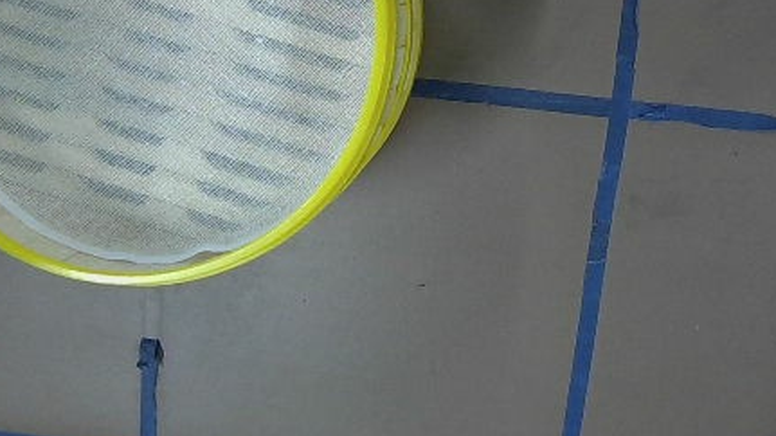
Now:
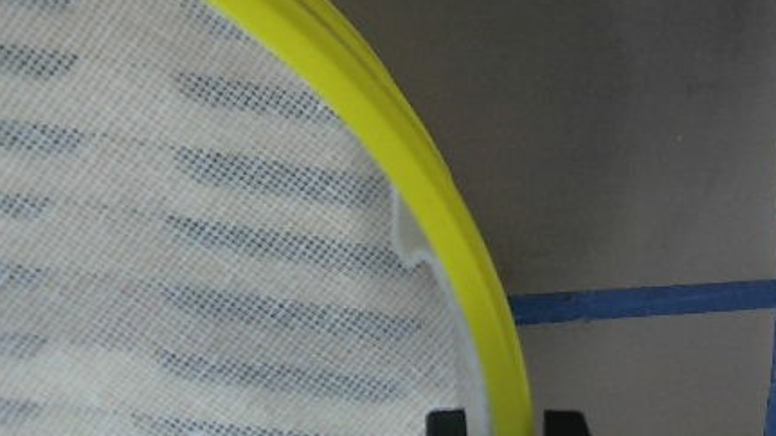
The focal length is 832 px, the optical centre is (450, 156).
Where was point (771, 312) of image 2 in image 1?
[605, 120]
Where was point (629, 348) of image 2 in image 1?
[512, 127]
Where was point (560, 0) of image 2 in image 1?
out of view
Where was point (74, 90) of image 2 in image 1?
out of view
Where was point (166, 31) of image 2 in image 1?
out of view
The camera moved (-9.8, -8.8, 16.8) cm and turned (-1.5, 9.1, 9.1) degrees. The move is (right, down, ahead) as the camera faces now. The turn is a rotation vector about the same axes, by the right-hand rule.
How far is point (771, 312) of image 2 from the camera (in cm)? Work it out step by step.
Same point in image 1: (605, 120)
Lens distortion: small
With the camera's turn undone = (605, 120) rotated by (1.5, -9.1, -9.1) degrees = (463, 86)
Disparity in x = 463 - 771 = -308 px
Pixels from centre = 463 - 450 = 13 px
Depth = (focal length * move right - pixels from centre * move ahead) / disparity = (832 * (-9.8) - 13 * 16.8) / (-308) = (-8153.6 - 218.4) / (-308) = -8372 / (-308) = 27.2 cm
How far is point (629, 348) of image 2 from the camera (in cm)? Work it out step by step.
Same point in image 1: (512, 127)
Lens distortion: small
With the camera's turn undone = (512, 127) rotated by (1.5, -9.1, -9.1) degrees = (373, 106)
Disparity in x = 373 - 629 = -256 px
Pixels from centre = 373 - 450 = -77 px
Depth = (focal length * move right - pixels from centre * move ahead) / disparity = (832 * (-9.8) - (-77) * 16.8) / (-256) = (-8153.6 - (-1293.6)) / (-256) = -6860 / (-256) = 26.8 cm
